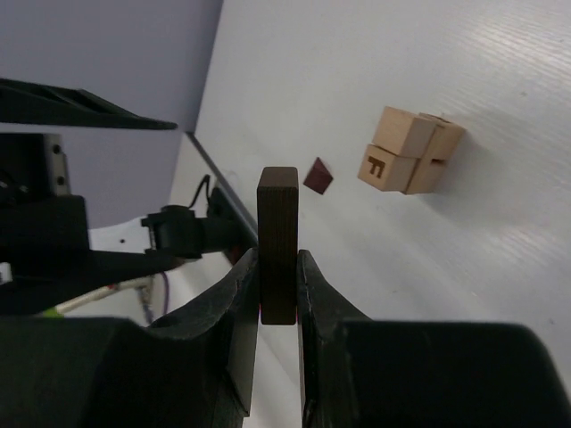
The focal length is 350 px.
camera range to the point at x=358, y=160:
39.2 cm.
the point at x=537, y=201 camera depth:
25.5 cm.
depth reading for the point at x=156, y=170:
81.4 cm.
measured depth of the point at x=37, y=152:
21.4 cm.
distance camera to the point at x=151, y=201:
85.8 cm.
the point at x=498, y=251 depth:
27.8 cm.
